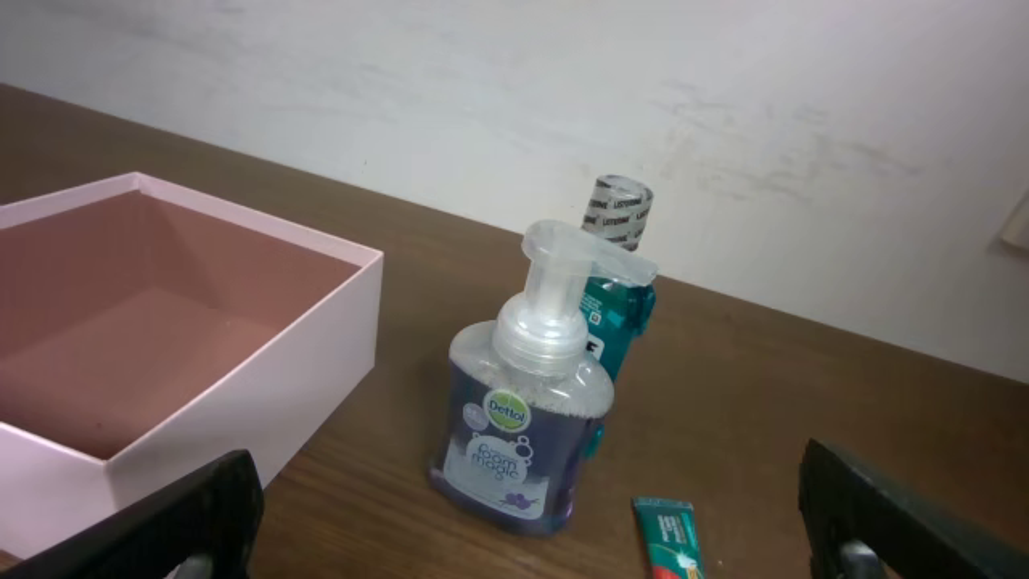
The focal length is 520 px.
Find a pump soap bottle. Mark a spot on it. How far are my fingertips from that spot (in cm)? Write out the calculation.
Where the fingertips would meet: pixel (508, 479), depth ≈ 9.5 cm
Pump soap bottle: pixel (531, 385), depth ≈ 23.7 cm
Ahead = object depth - fingertip depth = 23.7 - 9.5 = 14.2 cm
Right of the fingertips ≈ 1.0 cm
Down from the fingertips ≈ 0.9 cm
Straight-line distance = √(ahead² + right² + down²) = √(14.2² + 1.0² + 0.9²) = 14.3 cm
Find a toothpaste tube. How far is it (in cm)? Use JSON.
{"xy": [663, 515], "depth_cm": 29.9}
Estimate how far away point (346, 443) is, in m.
0.309
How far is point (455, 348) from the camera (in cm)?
25.4
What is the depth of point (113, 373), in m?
0.317
